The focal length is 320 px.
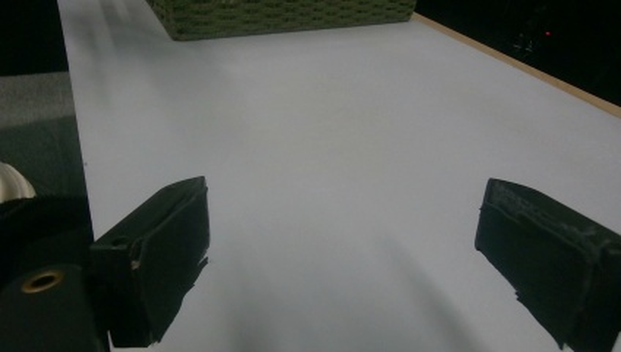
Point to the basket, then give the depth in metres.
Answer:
[279, 18], 0.401 metres

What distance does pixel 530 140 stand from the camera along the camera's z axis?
29.2 centimetres

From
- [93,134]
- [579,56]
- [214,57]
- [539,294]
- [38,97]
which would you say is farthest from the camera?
[579,56]

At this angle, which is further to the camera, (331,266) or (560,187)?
(560,187)

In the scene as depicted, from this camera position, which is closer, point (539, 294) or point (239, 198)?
point (539, 294)

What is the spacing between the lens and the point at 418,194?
22.2 centimetres

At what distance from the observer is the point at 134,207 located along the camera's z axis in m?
0.187

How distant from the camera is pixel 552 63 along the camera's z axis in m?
1.518

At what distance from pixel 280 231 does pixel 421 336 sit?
0.296 feet

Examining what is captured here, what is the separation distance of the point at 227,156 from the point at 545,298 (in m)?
0.200

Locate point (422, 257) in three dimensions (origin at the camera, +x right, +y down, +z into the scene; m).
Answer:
(0.065, 0.047, 0.184)

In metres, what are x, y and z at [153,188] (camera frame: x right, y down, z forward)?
(-0.099, 0.008, 0.200)

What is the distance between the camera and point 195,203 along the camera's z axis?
8.2cm

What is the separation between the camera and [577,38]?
1425mm

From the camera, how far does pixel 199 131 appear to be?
24.8cm

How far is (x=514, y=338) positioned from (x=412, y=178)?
0.114m

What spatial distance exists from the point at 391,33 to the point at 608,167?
313mm

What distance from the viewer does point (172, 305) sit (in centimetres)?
7.2
